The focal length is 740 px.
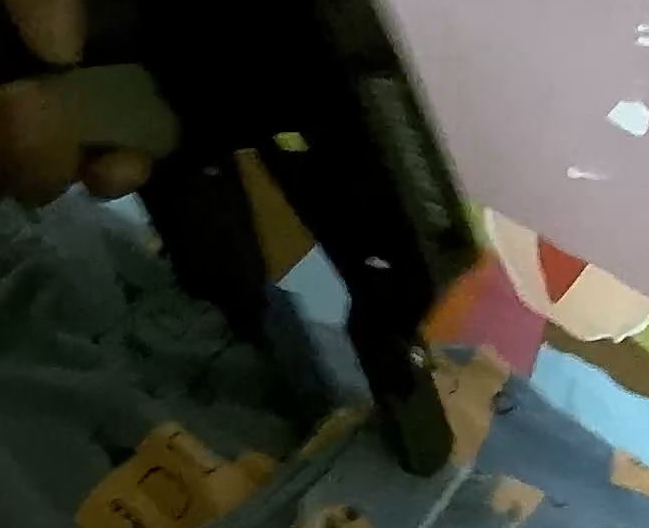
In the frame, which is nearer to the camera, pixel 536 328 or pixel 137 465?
pixel 137 465

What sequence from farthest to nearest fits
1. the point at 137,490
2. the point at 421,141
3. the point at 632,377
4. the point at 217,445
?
the point at 632,377 > the point at 217,445 > the point at 137,490 > the point at 421,141

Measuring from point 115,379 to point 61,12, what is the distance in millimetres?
119

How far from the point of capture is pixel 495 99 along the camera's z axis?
0.49m

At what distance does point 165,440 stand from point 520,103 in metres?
0.37

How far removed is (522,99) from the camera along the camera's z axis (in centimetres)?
48.9

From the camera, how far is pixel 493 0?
0.47 meters

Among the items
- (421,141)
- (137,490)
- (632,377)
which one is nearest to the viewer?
(421,141)

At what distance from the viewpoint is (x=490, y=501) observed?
0.724 ft

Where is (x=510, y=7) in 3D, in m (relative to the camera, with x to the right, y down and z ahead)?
(0.126, -0.176, 0.474)

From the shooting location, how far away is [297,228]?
15.37 inches

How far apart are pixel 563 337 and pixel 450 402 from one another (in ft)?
0.39

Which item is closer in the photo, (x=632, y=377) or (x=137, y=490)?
(x=137, y=490)

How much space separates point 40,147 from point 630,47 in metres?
0.42

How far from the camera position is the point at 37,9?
0.492 ft

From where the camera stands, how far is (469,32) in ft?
1.60

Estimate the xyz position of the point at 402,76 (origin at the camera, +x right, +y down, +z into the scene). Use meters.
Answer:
(0.018, -0.042, 0.162)

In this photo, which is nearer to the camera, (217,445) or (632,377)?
(217,445)

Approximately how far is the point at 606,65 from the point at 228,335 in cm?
34.1

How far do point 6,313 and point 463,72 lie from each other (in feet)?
1.17

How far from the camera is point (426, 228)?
16.8 centimetres

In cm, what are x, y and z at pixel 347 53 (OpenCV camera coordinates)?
(0.5, -4.5, 15.4)

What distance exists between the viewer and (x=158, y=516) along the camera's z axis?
0.19m
